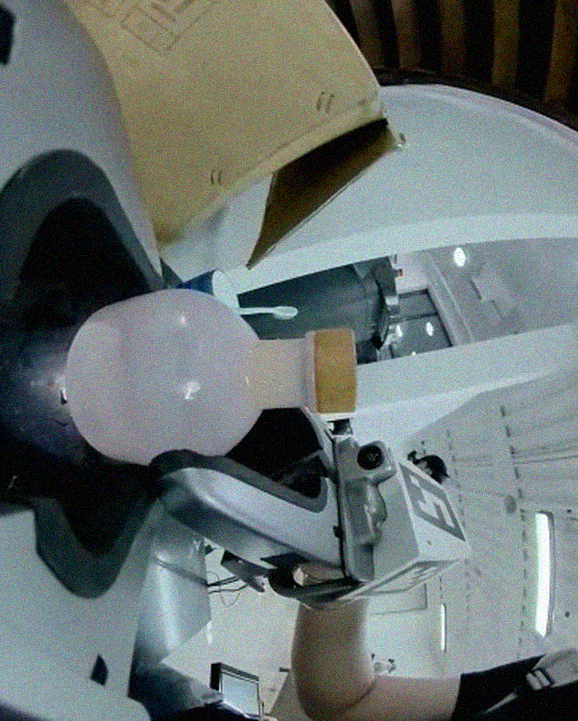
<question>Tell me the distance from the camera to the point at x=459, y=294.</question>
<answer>552.5 cm</answer>
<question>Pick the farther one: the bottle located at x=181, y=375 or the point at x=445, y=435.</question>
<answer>the point at x=445, y=435</answer>
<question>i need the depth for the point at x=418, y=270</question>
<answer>620.8 cm</answer>
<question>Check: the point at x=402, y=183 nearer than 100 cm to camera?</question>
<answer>yes</answer>
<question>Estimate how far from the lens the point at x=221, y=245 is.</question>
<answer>67.5 cm</answer>
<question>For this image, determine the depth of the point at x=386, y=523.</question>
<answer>11.5 cm</answer>
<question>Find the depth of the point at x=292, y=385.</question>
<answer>6.8 cm</answer>
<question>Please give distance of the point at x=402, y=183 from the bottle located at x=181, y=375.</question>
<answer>83.4 cm</answer>
